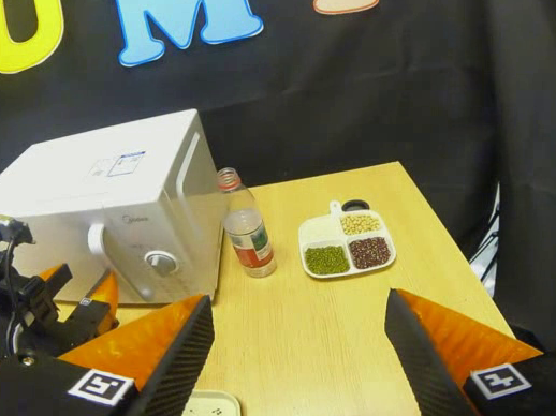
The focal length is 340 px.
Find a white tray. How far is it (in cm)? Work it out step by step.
Location: (319, 232)
Endpoints: (299, 245), (387, 230)
Span in the image = sqrt((387 - 299)^2 + (245 - 230)^2) = 89 px
True span: about 15.6 cm
Depth = focal length * true span / span in the image = 340 * 15.6 / 89 = 59.6 cm
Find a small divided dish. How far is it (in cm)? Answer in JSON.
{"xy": [366, 253], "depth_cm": 53.9}
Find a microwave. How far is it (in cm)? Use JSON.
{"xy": [108, 189], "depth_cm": 40.1}
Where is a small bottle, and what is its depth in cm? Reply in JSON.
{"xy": [243, 223], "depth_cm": 48.8}
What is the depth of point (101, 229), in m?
0.384
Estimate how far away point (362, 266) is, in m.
0.512
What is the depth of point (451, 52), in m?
0.790
